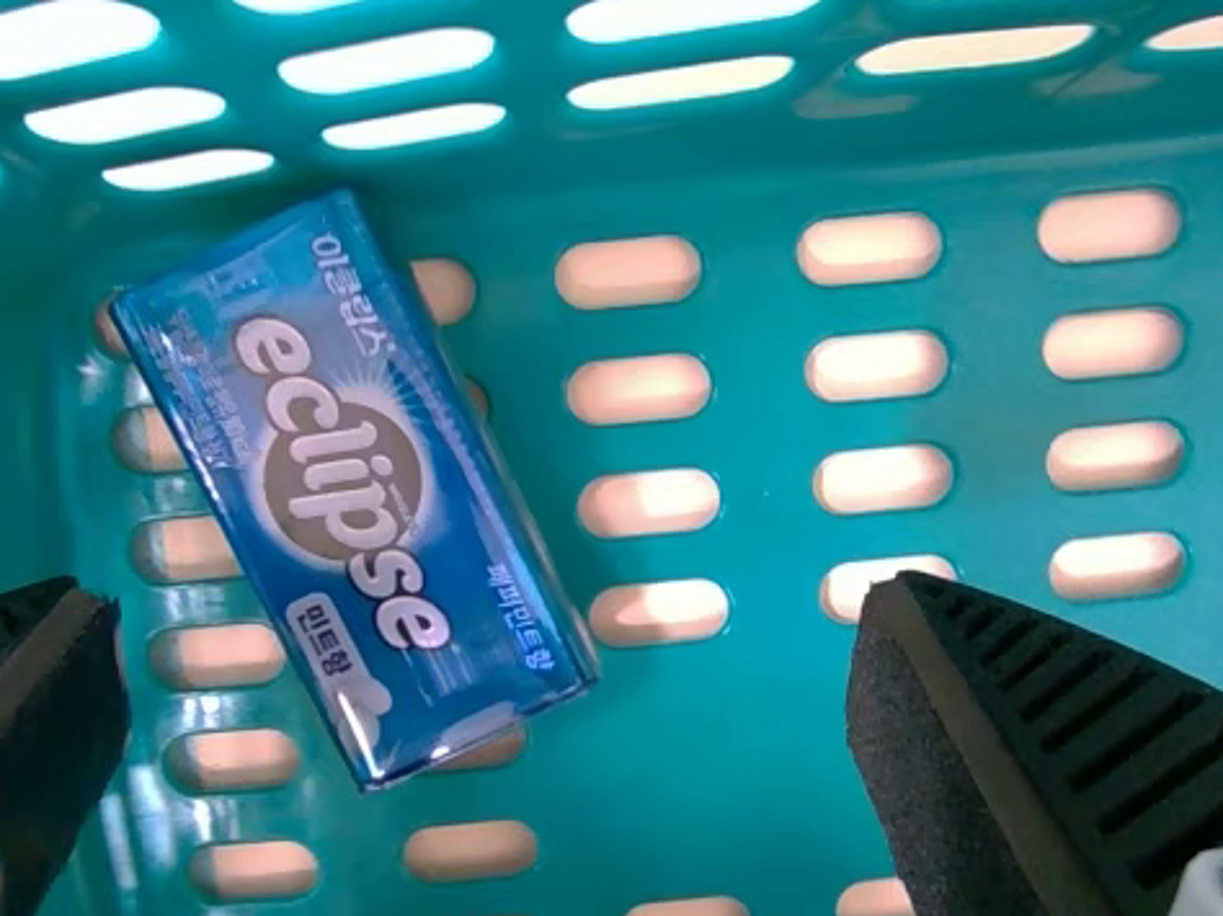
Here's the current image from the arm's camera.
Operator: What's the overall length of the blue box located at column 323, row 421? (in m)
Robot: 0.077 metres.
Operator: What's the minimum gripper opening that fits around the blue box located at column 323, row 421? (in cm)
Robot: 3.9 centimetres.
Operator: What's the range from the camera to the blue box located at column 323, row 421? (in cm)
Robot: 13.9 centimetres.
